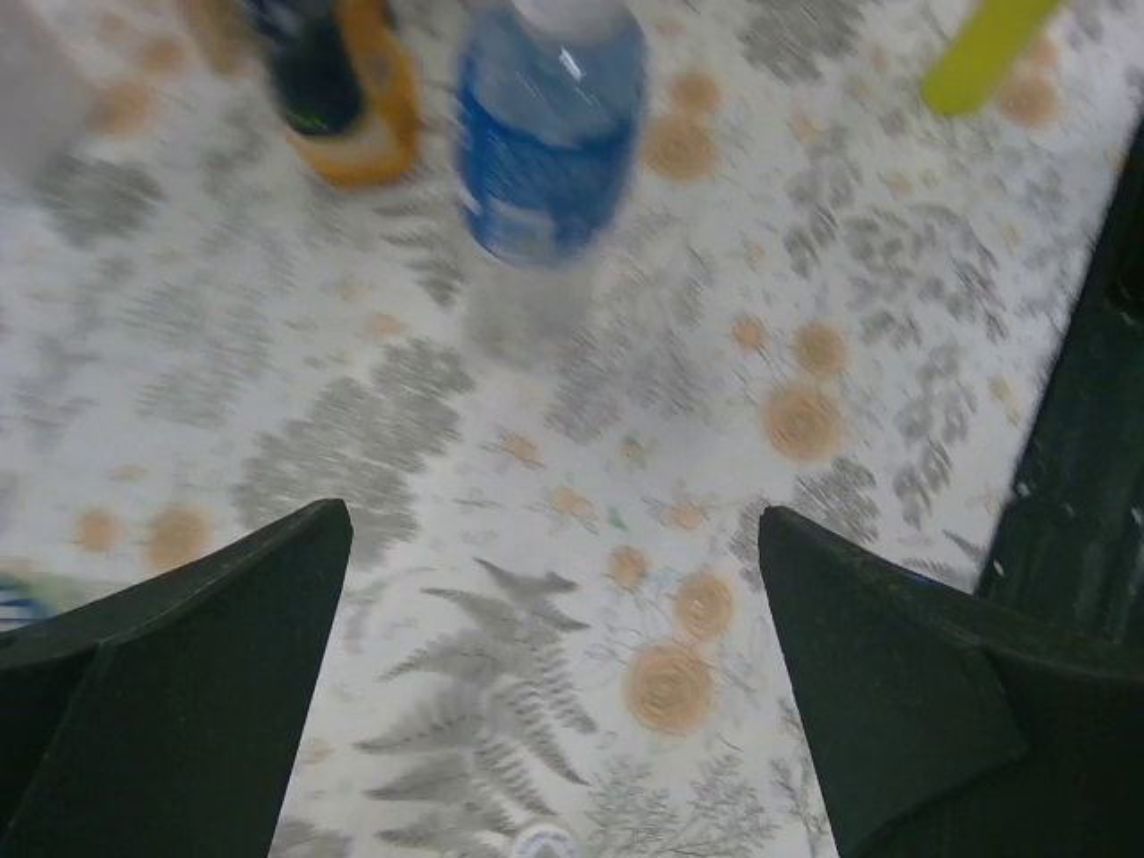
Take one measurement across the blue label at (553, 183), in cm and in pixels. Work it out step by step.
True size ≈ 5.6 cm
Endpoints: (459, 149), (616, 207)
Size in pixels = sqrt((616 - 459)^2 + (207 - 149)^2) = 167 px
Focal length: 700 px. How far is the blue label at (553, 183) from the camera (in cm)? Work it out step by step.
Depth = focal length * true size / size in pixels = 700 * 5.6 / 167 = 23.5 cm
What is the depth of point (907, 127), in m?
0.410
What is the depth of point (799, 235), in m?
0.386
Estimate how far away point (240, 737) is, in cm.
10.4
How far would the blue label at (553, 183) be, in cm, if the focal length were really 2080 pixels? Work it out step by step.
Depth = focal length * true size / size in pixels = 2080 * 5.6 / 167 = 69.7 cm
